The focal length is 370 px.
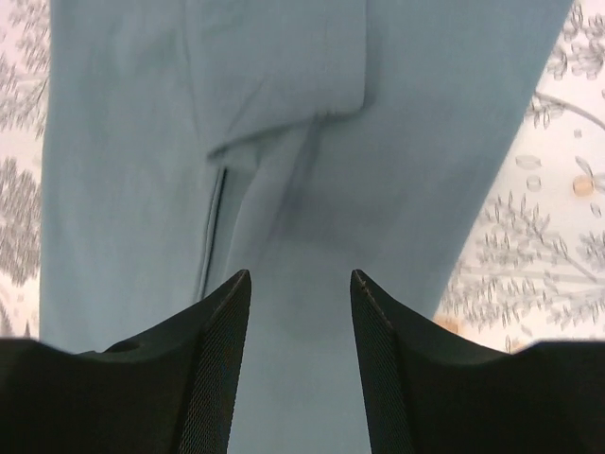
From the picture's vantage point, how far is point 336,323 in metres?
0.227

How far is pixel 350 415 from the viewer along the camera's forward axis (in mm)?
244

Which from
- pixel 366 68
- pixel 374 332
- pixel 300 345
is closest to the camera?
pixel 374 332

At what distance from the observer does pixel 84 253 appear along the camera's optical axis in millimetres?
245

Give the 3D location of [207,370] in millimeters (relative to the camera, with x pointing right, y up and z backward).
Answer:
(-21, -31, -83)

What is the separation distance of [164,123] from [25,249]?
14.3cm

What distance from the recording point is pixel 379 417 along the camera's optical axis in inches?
3.60

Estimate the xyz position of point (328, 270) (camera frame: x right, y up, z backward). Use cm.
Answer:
(1.5, -2.3, -21.9)

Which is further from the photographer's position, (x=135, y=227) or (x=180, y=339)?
(x=135, y=227)

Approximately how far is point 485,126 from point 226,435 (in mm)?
176

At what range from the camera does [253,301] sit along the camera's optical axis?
234mm

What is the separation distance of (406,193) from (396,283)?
5.2 centimetres

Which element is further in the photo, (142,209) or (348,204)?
(142,209)

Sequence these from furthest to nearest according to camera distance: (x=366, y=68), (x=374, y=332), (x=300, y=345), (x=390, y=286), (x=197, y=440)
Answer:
(x=300, y=345) → (x=390, y=286) → (x=366, y=68) → (x=374, y=332) → (x=197, y=440)

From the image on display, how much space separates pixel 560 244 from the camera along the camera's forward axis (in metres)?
0.192

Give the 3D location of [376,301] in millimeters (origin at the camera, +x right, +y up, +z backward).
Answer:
(21, -20, -108)

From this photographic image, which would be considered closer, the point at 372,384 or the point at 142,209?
the point at 372,384

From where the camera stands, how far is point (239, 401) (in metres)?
0.258

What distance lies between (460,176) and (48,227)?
0.847ft

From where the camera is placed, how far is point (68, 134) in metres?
0.222

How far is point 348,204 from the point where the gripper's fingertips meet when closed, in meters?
0.071

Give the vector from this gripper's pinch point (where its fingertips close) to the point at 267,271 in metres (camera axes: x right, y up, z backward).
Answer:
(-0.020, -0.006, -0.077)

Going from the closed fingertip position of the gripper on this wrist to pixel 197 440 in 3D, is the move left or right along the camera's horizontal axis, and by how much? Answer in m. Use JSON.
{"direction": "left", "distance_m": 0.021}

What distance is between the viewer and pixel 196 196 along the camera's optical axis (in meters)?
0.221

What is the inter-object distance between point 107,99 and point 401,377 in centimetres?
22.2

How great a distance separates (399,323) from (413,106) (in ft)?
0.436

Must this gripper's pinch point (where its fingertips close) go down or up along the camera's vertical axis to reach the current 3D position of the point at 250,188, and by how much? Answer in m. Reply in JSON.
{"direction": "up", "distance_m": 0.044}
